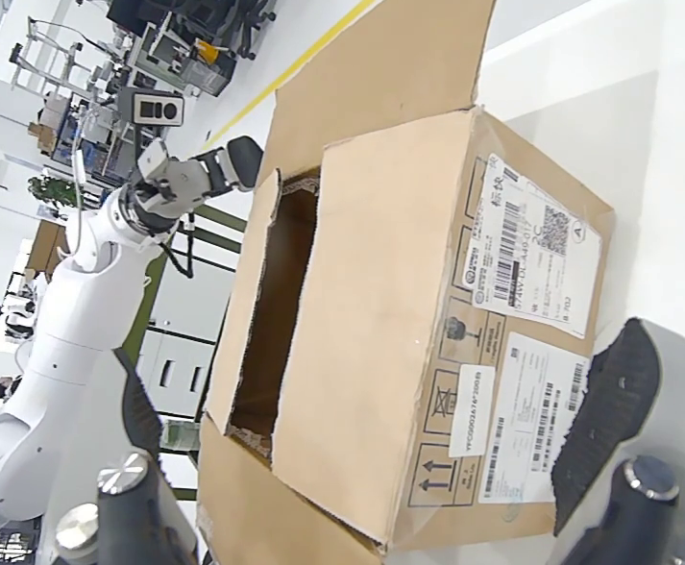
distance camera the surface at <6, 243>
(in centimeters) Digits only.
578.9
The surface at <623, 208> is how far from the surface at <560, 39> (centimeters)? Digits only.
19.1
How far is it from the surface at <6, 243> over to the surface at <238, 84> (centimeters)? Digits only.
383.3
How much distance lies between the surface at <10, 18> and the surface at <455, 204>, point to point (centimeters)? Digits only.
776.4
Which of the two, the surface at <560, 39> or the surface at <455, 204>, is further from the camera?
surface at <560, 39>
